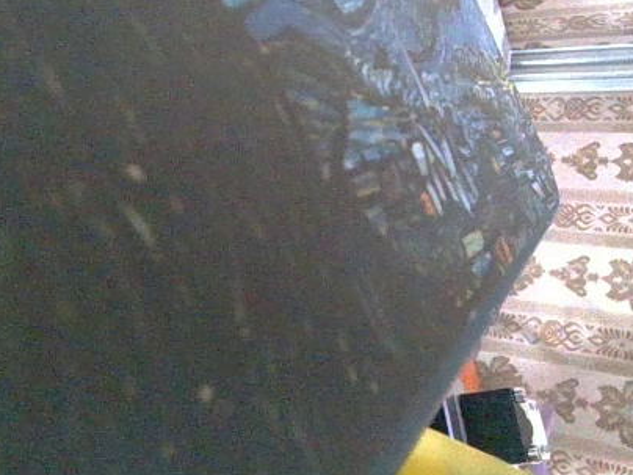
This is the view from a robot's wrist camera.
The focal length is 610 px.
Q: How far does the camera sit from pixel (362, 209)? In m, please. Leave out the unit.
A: 0.072
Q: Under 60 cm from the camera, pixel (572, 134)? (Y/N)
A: N
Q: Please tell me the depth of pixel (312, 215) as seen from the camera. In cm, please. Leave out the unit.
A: 6.5
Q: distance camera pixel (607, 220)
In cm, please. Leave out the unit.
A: 74.5
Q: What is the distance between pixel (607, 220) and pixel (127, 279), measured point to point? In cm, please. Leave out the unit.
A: 78.0
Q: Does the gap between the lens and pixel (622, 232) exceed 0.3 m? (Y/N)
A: Y
